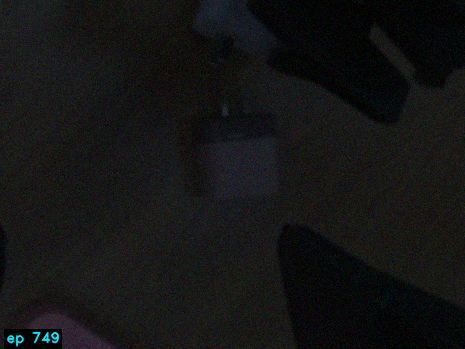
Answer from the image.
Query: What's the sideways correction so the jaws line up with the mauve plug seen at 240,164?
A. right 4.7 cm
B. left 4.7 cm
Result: A.
